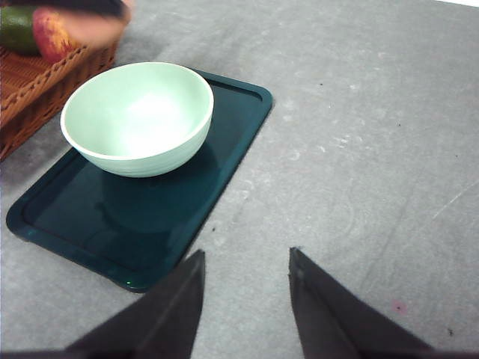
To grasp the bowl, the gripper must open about 12.0 cm.
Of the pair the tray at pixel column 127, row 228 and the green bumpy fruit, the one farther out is the green bumpy fruit.
